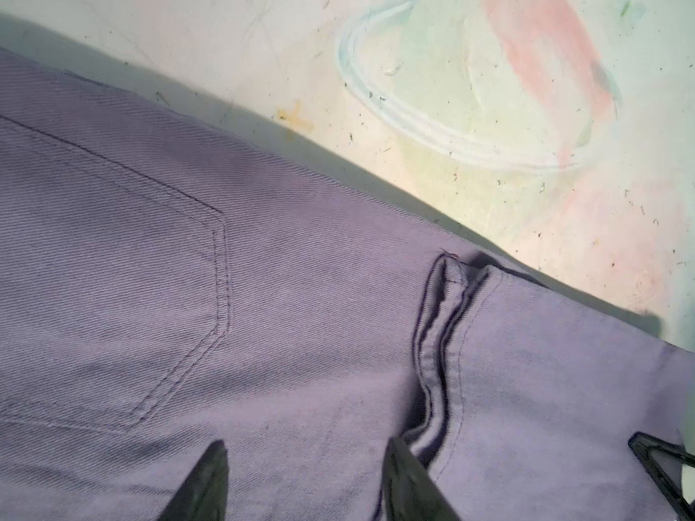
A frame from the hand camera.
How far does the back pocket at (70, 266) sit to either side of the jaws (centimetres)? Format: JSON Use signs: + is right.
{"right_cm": -10.9}

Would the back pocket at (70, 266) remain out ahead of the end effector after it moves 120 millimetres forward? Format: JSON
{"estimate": false}

